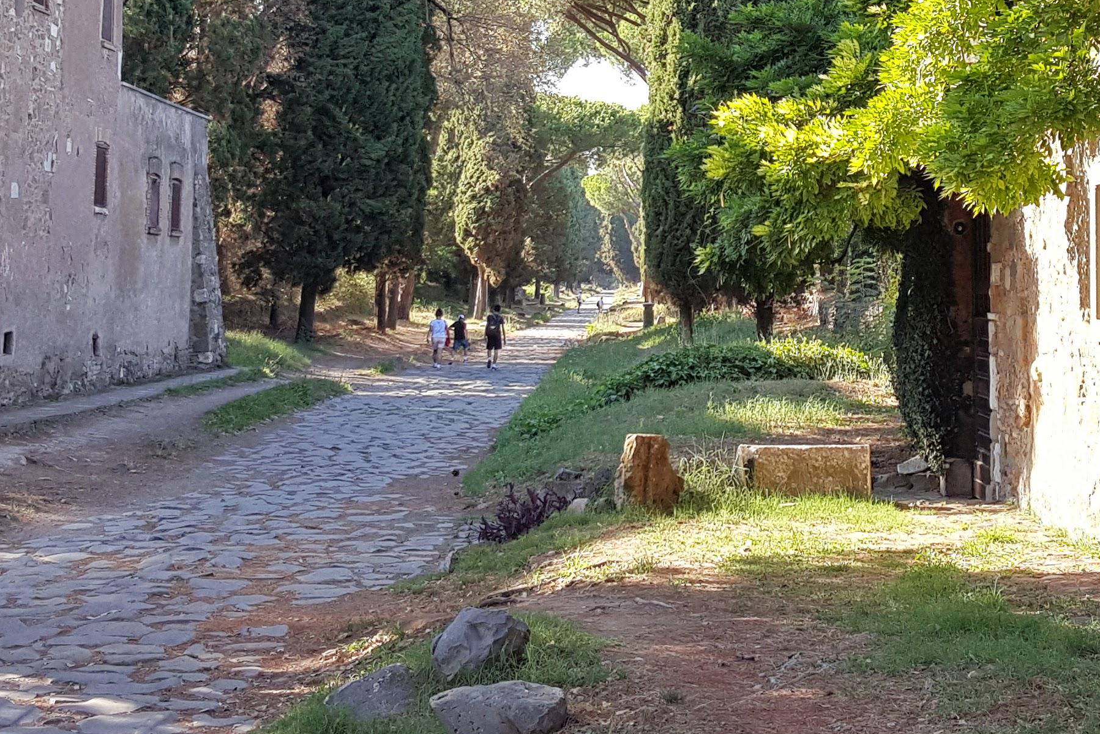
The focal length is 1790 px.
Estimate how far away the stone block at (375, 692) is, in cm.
709.8
